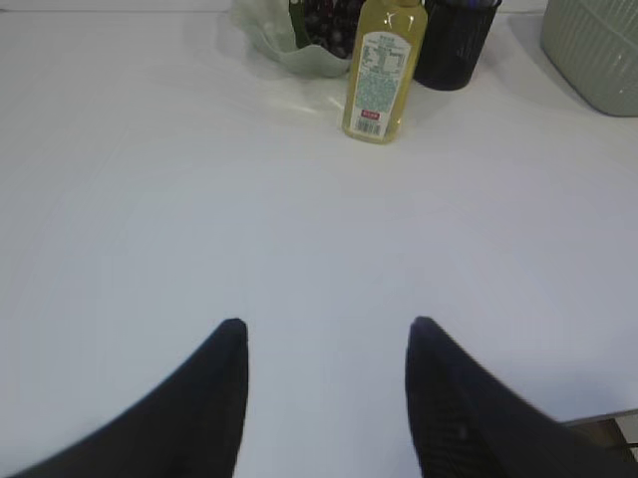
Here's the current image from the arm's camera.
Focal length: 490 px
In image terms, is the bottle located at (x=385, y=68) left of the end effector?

No.

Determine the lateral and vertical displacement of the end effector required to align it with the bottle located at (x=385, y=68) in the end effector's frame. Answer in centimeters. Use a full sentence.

The in-plane displacement from the gripper axis to the bottle located at (x=385, y=68) amounts to 6 cm to the right and 4 cm up.

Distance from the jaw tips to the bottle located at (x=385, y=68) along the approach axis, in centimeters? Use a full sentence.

Along the gripper's pointing direction, the bottle located at (x=385, y=68) lies ahead of the fingertips by 37 cm.

